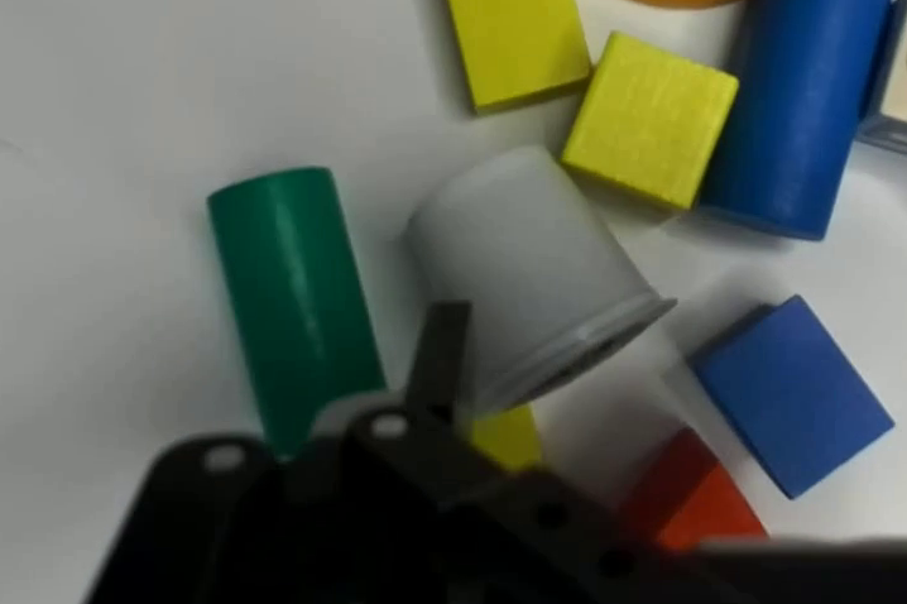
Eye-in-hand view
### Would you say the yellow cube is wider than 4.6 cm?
No

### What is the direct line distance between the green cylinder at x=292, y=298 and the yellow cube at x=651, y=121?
8.9 cm

